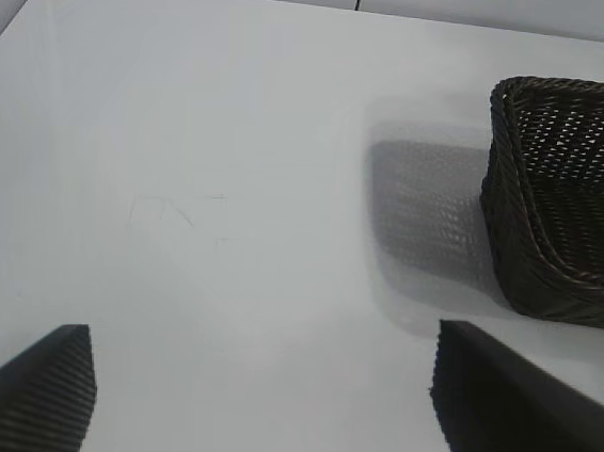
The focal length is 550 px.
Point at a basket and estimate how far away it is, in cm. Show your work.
Position in the image: (552, 203)
Edge pixels: (542, 78), (542, 319)
Size in the image = 319 - 78 = 241 px
Physical size ≈ 19.5 cm
Distance from the camera = focal length * physical size / size in the image = 550 * 19.5 / 241 = 44.5 cm
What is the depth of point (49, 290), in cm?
38.7
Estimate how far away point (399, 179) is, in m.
0.486
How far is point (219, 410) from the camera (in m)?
0.348
